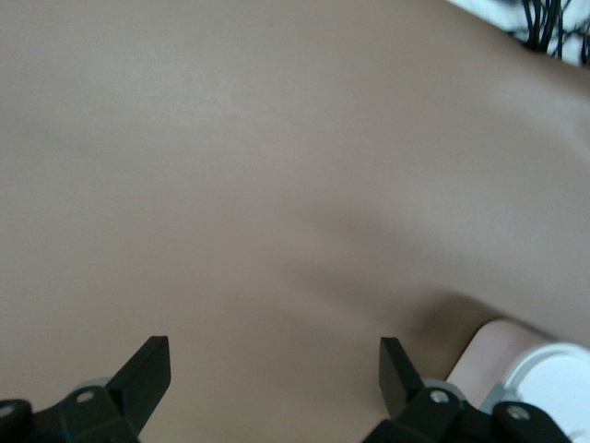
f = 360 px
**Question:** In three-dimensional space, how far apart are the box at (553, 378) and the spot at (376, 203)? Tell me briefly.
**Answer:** Best guess: 32.0 cm.

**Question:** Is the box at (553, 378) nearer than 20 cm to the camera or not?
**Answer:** No.

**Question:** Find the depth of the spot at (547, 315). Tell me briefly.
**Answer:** Approximately 56.0 cm.

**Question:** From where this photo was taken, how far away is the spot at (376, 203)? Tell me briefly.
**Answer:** Around 53.7 cm.

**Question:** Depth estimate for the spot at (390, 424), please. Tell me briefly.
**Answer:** The spot at (390, 424) sits about 8.8 cm away.

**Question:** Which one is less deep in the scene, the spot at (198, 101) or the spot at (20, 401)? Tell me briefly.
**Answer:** The spot at (20, 401) is closer.

